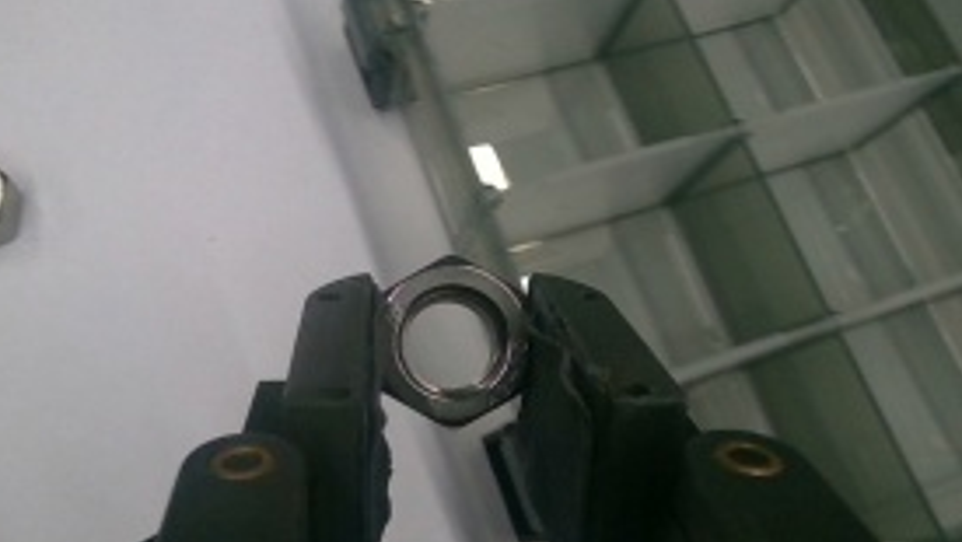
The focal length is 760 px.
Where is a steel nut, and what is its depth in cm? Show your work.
Location: (453, 281)
Endpoints: (442, 420), (464, 264)
Apparent span = sqrt((464 - 442)^2 + (420 - 264)^2) = 158 px
Actual span ≈ 2.1 cm
Depth = focal length * actual span / apparent span = 760 * 2.1 / 158 = 10.1 cm
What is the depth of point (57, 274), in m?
0.189
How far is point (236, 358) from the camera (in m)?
0.188
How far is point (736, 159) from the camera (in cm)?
17.6
